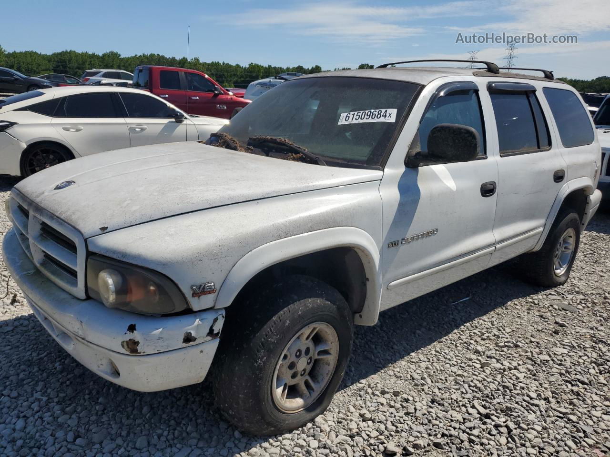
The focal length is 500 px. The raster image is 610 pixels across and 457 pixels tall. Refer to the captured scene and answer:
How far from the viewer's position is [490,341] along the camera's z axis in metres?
3.77

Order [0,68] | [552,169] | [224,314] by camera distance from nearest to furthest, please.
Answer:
[224,314] < [552,169] < [0,68]

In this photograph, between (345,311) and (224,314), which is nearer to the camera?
(224,314)

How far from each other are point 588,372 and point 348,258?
6.70 feet

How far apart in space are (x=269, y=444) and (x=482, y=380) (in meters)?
1.52

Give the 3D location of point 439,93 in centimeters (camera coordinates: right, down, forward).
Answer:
(85, -86, 316)

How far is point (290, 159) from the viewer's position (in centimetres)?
299

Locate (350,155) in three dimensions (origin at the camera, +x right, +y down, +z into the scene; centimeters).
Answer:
(26, -43, 294)

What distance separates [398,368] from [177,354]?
1.74m

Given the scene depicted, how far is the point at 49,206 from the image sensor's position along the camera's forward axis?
8.02 ft

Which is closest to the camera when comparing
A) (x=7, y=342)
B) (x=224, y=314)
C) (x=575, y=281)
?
(x=224, y=314)

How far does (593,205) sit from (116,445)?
4.63 meters

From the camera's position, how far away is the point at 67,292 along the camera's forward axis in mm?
2293

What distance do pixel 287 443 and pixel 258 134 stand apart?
77.2 inches

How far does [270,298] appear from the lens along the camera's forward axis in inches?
92.9

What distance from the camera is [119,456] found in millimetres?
2385

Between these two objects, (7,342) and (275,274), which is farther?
(7,342)

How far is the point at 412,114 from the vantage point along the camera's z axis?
297cm

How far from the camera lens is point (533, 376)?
3.35 m

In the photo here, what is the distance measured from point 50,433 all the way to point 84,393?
1.06 ft

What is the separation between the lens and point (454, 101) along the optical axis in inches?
132

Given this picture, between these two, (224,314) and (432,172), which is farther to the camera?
(432,172)

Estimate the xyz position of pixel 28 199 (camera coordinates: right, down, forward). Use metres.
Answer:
(-1.47, -0.16, 2.67)
